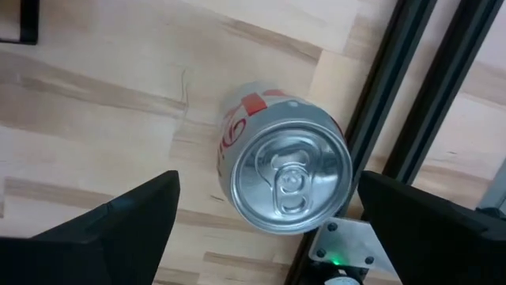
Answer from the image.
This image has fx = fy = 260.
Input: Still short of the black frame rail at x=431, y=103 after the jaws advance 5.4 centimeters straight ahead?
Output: Yes.
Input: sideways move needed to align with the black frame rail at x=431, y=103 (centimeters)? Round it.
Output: 15 centimeters right.
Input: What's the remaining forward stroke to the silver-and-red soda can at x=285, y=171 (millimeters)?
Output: Approximately 7 millimeters.
